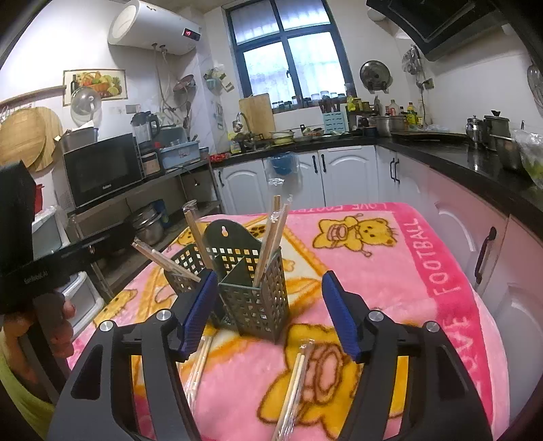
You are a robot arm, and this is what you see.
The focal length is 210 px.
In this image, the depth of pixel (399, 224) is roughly 48cm.
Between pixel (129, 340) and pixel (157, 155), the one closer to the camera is pixel (129, 340).
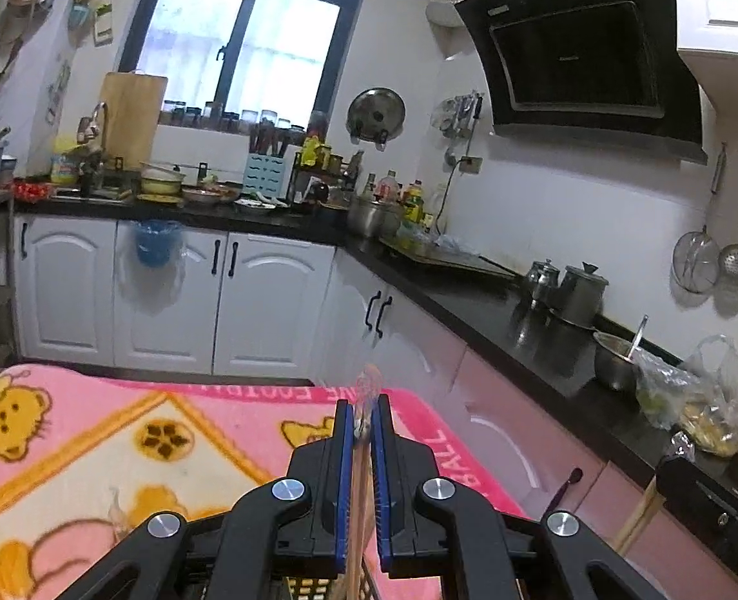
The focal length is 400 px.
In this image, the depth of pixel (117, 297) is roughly 123cm.
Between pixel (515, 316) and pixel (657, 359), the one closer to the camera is pixel (657, 359).
